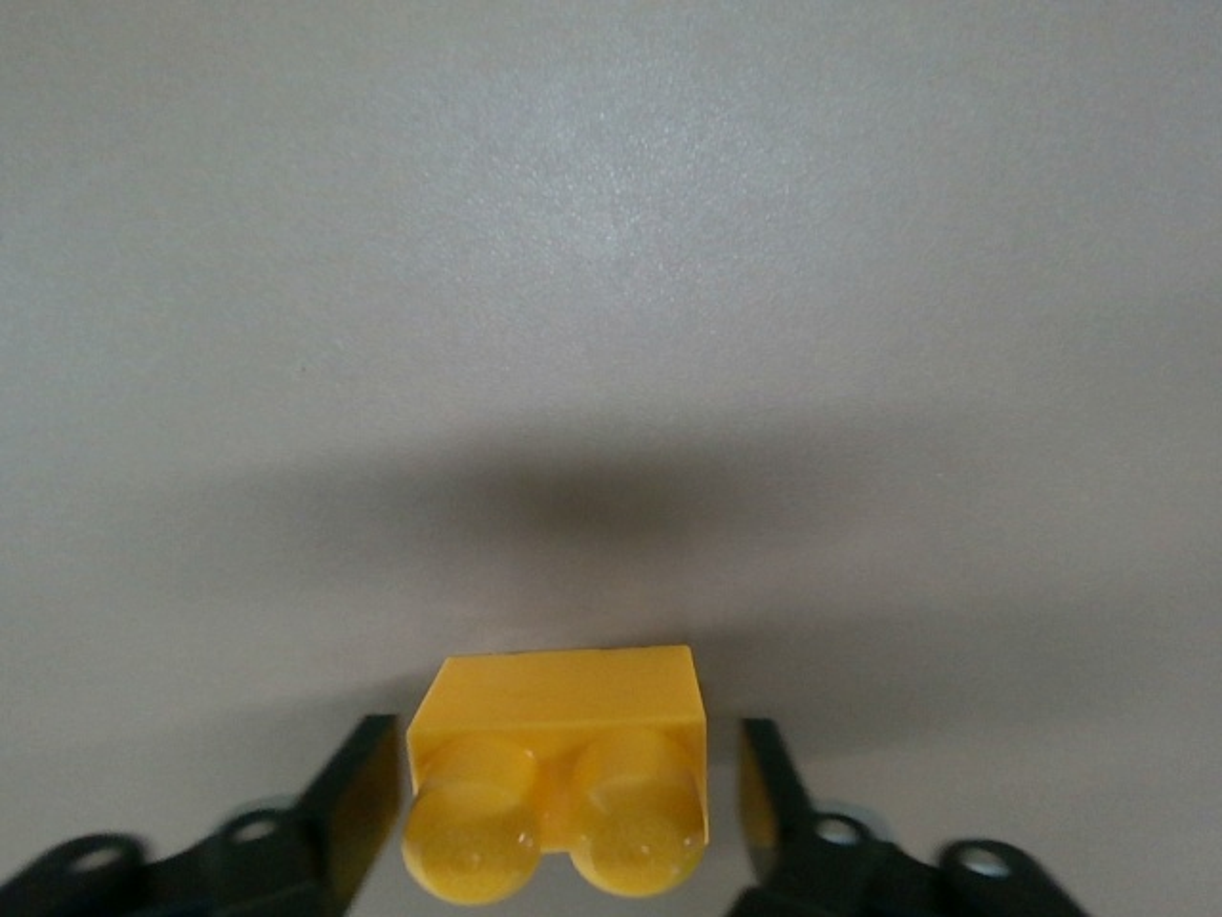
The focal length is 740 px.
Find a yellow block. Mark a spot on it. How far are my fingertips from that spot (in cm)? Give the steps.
Where the fingertips would meet: pixel (570, 746), depth ~ 16.4 cm
Yellow block: pixel (569, 749), depth ~ 15.0 cm
Forward = object depth - fingertip depth = 15.0 - 16.4 = -1.4 cm
Right of the fingertips ~ 0.1 cm
Down from the fingertips ~ -0.5 cm
Total distance = sqrt(forward**2 + right**2 + down**2) = sqrt((-1.4)**2 + 0.1**2 + (-0.5)**2) = 1.5 cm
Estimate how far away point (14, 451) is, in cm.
17.6
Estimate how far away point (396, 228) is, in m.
0.168
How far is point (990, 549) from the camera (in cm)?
18.3
